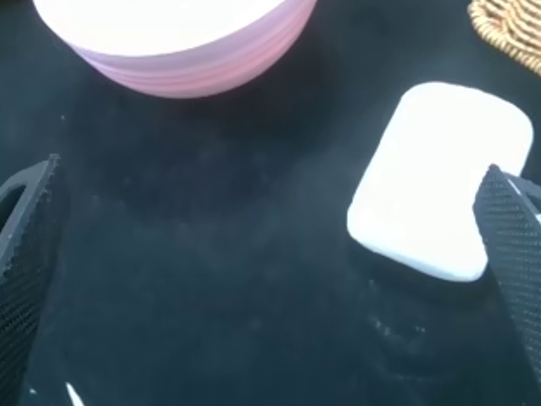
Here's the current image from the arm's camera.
* **sensor-to-pixel <251, 377> distance (cm):** 23.8
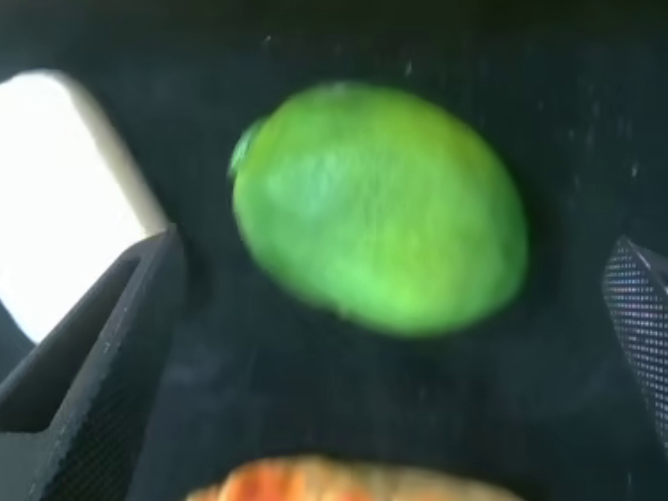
* **sensor-to-pixel <61, 173> distance (cm):** 19.0
